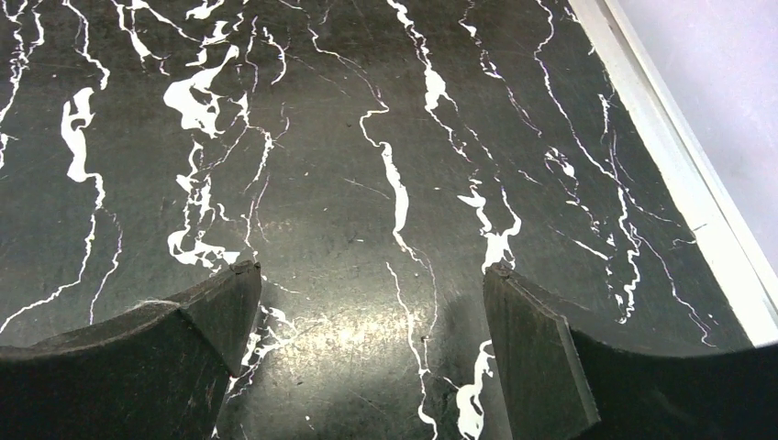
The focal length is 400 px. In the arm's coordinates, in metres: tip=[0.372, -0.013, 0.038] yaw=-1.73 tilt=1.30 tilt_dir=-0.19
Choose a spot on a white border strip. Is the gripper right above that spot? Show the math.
White border strip: pixel (744, 274)
Going straight down, the gripper lands at: (365, 290)
Error right in the image ≈ 0.194 m
Error up in the image ≈ 0.012 m
Image right, in the arm's axes = (cos(yaw), sin(yaw)) = (cos(-1.73), sin(-1.73)) = (-0.159, -0.987)
Image up, in the arm's axes = (-sin(yaw), cos(yaw)) = (0.987, -0.159)
Move = error right × image right + error up × image up = 0.194 × (-0.159, -0.987) + 0.012 × (0.987, -0.159) = (-0.019, -0.193) m
New position = tip + move = (0.372, -0.013) + (-0.019, -0.193) = (0.353, -0.206) m
Length of the move = √((-0.019)² + (-0.193)²) = 0.194 m
Lined up (within 0.02 m)? 0.194 ≥ 0.02, so no
